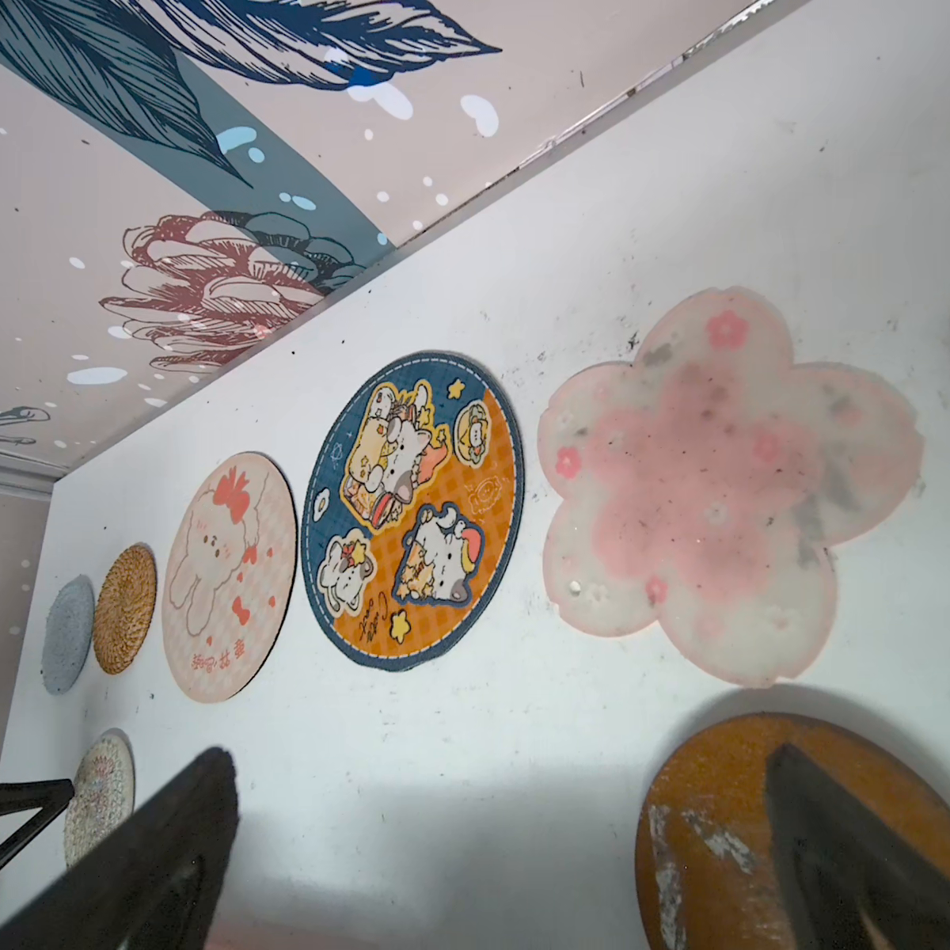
**What's the z-distance of the pink flower-shaped coaster located at (721, 460) from the camera? Report lengths in cm. No need to be exact. Spell it out.**
twenty-three centimetres

**How far to the left or right of where the gripper is pointing is the pink flower-shaped coaster located at (721, 460)? Report lengths in cm. No need to be exact. Spell it out.**
right: nine centimetres

